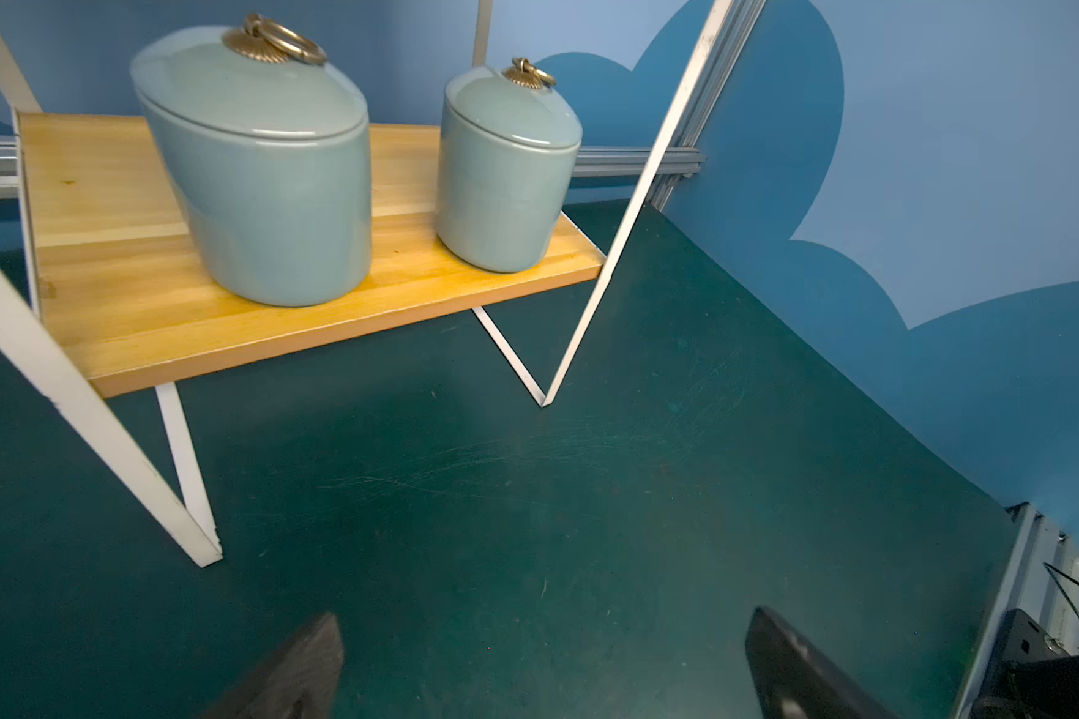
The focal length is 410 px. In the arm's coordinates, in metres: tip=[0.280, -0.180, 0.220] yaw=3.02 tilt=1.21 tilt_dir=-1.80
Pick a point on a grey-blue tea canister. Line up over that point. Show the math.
Grey-blue tea canister: at (257, 118)
Going straight down, the gripper lands at: (446, 714)
Gap right in the picture ≈ -0.109 m
Gap up in the picture ≈ 0.131 m
Picture right, in the arm's axes = (cos(yaw), sin(yaw)) = (cos(3.02), sin(3.02)) = (-0.993, 0.121)
Picture up, in the arm's axes = (-sin(yaw), cos(yaw)) = (-0.121, -0.993)
Move = gap right × picture right + gap up × picture up = -0.109 × (-0.993, 0.121) + 0.131 × (-0.121, -0.993) = (0.092, -0.143) m
Target = tip + move = (0.280, -0.180) + (0.092, -0.143) = (0.372, -0.323) m
Distance to move = √(0.092² + (-0.143)²) = 0.170 m
Lined up to begin with (within 0.02 m)? 0.170 ≥ 0.02, so no
